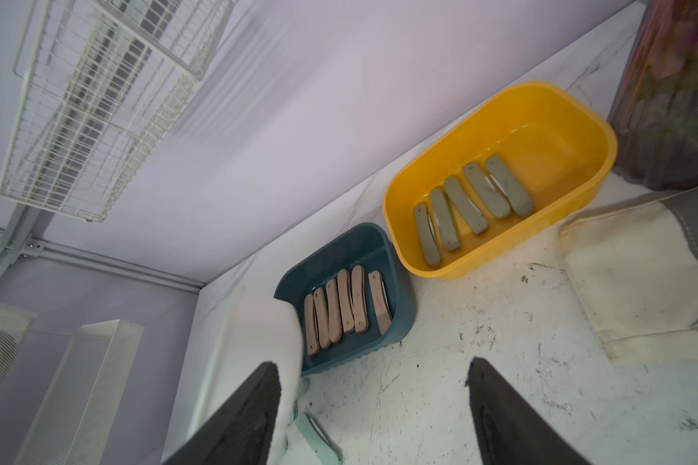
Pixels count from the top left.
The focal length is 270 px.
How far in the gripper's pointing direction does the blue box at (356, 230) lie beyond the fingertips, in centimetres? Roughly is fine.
approx. 31 centimetres
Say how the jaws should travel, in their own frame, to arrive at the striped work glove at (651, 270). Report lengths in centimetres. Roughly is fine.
24 centimetres right, 5 centimetres down, 13 centimetres forward
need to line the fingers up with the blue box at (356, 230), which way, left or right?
left
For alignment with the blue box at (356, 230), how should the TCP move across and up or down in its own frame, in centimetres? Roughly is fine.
2 centimetres left, 11 centimetres down
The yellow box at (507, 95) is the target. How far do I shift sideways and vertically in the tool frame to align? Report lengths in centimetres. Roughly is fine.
17 centimetres right, 7 centimetres up
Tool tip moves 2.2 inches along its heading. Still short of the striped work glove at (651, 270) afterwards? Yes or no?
yes
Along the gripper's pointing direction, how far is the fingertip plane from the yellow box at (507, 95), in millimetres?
approx. 304 millimetres
